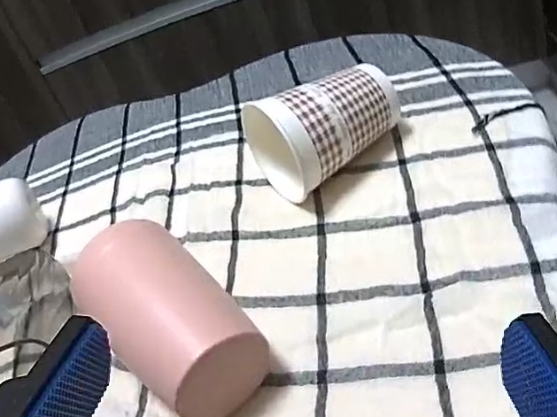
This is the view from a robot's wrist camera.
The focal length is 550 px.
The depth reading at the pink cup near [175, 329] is 9.6 inches.
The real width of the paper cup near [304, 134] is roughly 2.3 inches.
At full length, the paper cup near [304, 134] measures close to 4.3 inches.
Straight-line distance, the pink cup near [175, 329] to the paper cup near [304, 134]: 5.8 inches.
